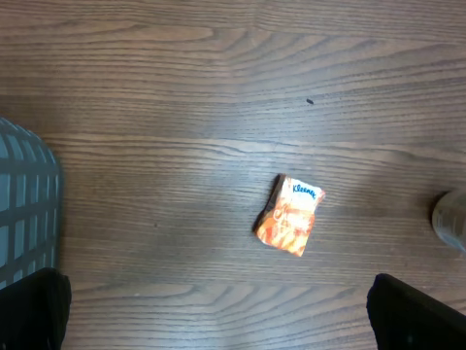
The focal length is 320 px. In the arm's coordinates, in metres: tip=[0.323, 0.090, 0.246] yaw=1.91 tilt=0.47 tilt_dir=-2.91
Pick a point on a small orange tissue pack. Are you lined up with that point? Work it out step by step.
Small orange tissue pack: pixel (287, 217)
Going straight down, the gripper lands at: (203, 208)
Error right in the picture ~ 0.086 m
Error up in the picture ~ -0.006 m
Picture right, in the arm's axes = (cos(yaw), sin(yaw)) = (cos(1.91), sin(1.91)) = (-0.333, 0.943)
Picture up, in the arm's axes = (-sin(yaw), cos(yaw)) = (-0.943, -0.333)
Move = error right * picture right + error up * picture up = 0.086 * (-0.333, 0.943) + (-0.006) * (-0.943, -0.333) = (-0.023, 0.083) m
Target = tip + move = (0.323, 0.090) + (-0.023, 0.083) = (0.300, 0.173) m
Length of the move = sqrt((-0.023)**2 + 0.083**2) = 0.086 m
Lined up (within 0.02 m)? 0.086 >= 0.02, so no
